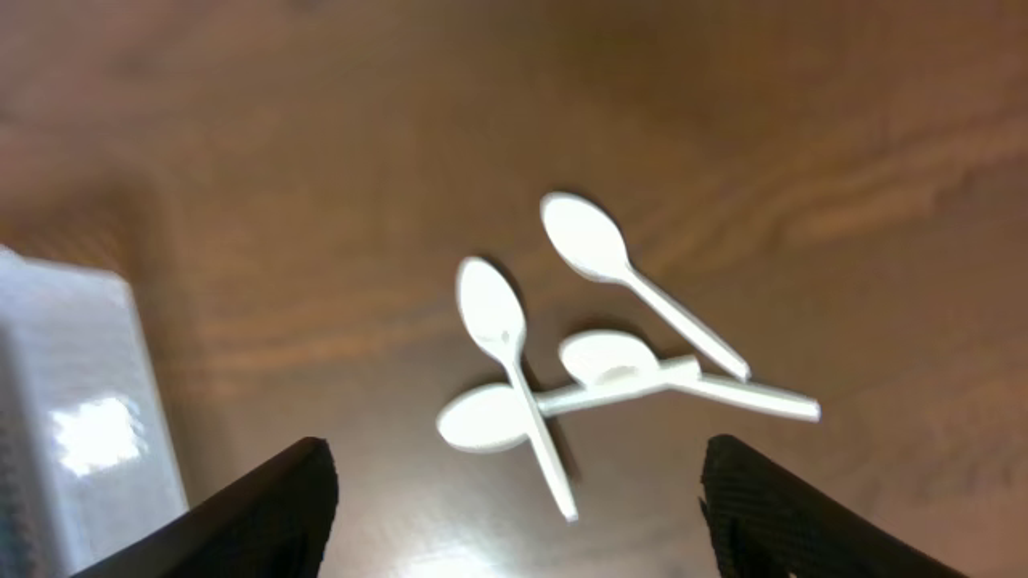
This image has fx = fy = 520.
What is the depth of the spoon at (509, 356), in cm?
34.5
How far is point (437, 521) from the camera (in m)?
0.349
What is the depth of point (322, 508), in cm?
9.0
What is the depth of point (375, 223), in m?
0.361
